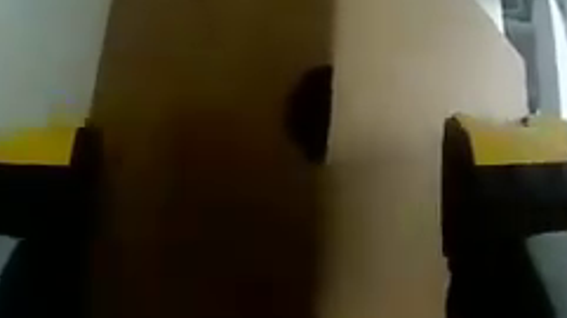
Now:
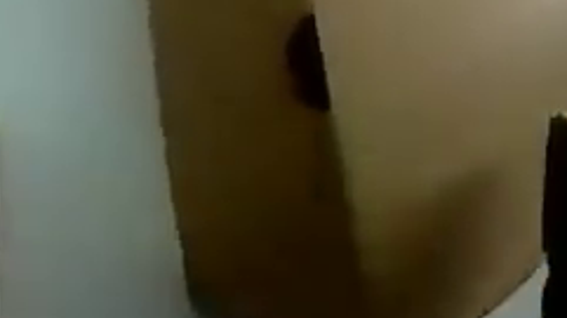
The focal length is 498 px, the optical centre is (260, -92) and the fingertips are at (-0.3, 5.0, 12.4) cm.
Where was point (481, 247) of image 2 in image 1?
[392, 317]
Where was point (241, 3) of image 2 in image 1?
[248, 27]
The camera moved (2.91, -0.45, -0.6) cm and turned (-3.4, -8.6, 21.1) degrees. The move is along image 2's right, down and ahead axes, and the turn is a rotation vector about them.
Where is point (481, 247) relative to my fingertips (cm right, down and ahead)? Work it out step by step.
In image 1: (392, 317)
Lens distortion: too large to triangulate
Estimated depth ≈ 10.0 cm
Right of the camera ≈ 5.9 cm
Down from the camera ≈ 9.0 cm
Offset = (right, down, depth) - fingertips = (5.9, 9.0, 10.0) - (-0.3, 5.0, 12.4) = (6.2, 4.0, -2.4) cm
Is that point where the fingertips would close? no
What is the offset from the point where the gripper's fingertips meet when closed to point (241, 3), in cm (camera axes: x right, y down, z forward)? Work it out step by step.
In image 1: (248, 27)
Lens distortion: small
Corrected for the turn = (248, 27) rotated by (3.4, 8.6, -21.1) degrees = (360, -19)
Shift in x = 360 - 241 = 119 px
Pixels from centre = 360 - 260 = 100 px
Depth = (focal length · move right - pixels from centre · move ahead) / shift = (498 · 2.91 - 100 · (-0.6)) / 119 = (1449.18 - (-60)) / 119 = 1509.18 / 119 = 12.7 cm
Right of the camera = (x - centre x) · depth / focal length = (241 - 260) · 12.7 / 498 = -0.5 cm
Down from the camera = (y - centre y) · depth / focal length = (3 - (-92)) · 12.7 / 498 = 2.4 cm
Offset = (right, down, depth) - fingertips = (-0.5, 2.4, 12.7) - (-0.3, 5.0, 12.4) = (-0.2, -2.6, 0.3) cm
Is that point where the fingertips would close? no
